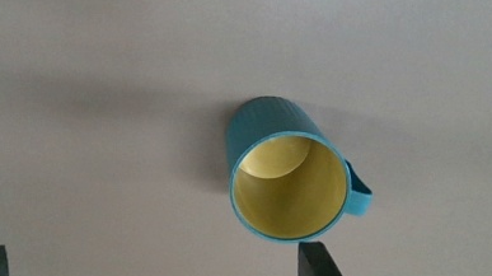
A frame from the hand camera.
**gripper to the cup: go left or go right?**
right

**How much approach distance remains between the fingertips and the cup in m?**
0.239

